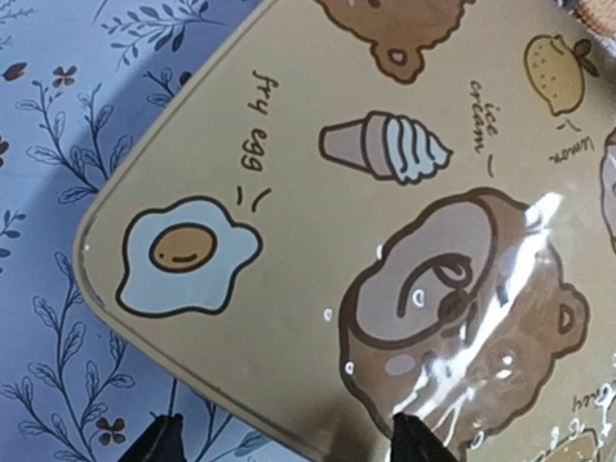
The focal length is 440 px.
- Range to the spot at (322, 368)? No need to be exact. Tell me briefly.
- 100 mm from the camera.
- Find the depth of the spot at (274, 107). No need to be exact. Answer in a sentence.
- The camera is 109 mm from the spot at (274, 107).
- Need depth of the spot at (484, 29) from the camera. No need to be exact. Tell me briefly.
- 132 mm or so.
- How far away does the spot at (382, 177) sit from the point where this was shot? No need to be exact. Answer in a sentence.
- It's about 113 mm away.
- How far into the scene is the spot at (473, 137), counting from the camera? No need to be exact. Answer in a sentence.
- It's 122 mm away.
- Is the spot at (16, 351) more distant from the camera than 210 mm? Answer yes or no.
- no
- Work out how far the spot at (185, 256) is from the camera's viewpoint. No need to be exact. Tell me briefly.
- Maybe 98 mm.
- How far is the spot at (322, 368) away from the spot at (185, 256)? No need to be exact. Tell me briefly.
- 41 mm or so.
